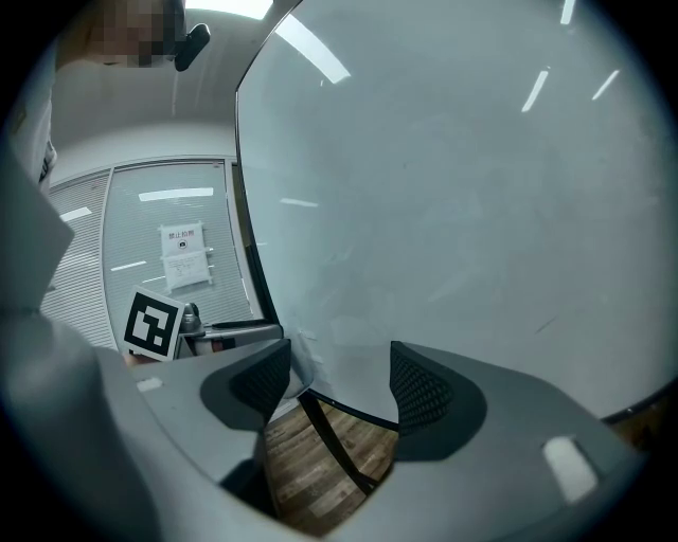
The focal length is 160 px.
Input: Length of the straight line joining pixel (x=204, y=226) and pixel (x=233, y=246)? In millimetres, please. Leave out the unit.
Output: 287
Input: How much greater is the camera distance to pixel (x=326, y=371) than to pixel (x=421, y=210)? In millimetres, please. Leave out the unit.
Output: 117
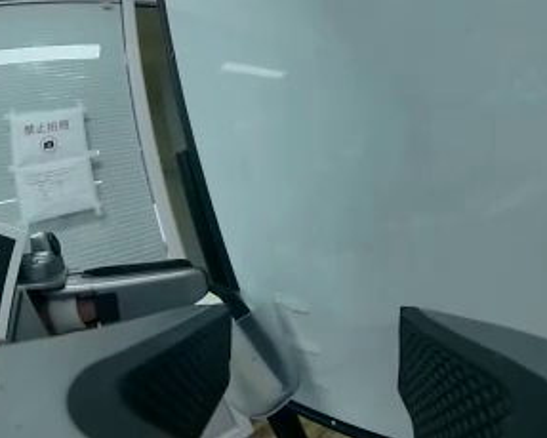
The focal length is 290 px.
Input: Length of the straight line joining pixel (x=288, y=419) and pixel (x=79, y=14)? In millimetres, please. Leave out the unit.
Output: 1815
Input: How much greater is the camera distance to pixel (x=349, y=343) than to pixel (x=317, y=8)? In millimetres, please. Leave out the unit.
Output: 66
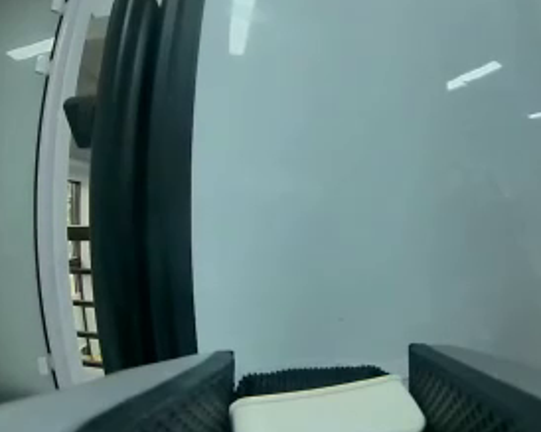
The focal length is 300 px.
Input: Length of the straight line joining pixel (x=490, y=148) and pixel (x=85, y=16)? In millimetres, please. Leave out the unit.
Output: 1958
Input: How much greater is the camera distance to pixel (x=504, y=109) than to pixel (x=103, y=259)? In millimetres, please. Leave out the unit.
Output: 29
